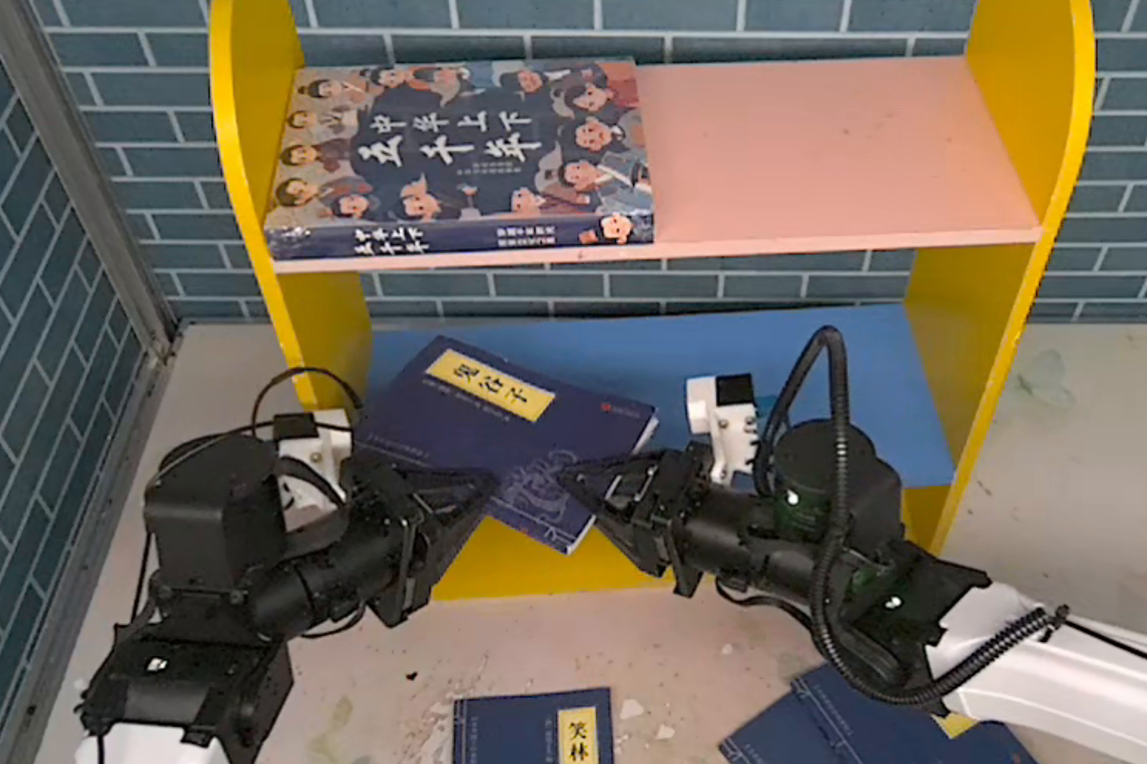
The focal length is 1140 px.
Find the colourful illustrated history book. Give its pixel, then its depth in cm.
(377, 161), 73.2 cm
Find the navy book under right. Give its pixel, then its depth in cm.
(789, 752), 92.1 cm
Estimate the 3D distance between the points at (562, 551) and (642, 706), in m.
0.282
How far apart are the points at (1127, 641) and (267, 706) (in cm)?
43.5
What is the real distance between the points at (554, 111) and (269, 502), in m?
0.334
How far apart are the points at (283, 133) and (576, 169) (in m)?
0.197
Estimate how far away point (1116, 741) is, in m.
0.551
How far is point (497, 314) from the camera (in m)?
1.284
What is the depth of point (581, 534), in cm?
74.0
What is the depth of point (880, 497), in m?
0.622
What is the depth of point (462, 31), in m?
1.015
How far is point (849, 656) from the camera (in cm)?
64.7
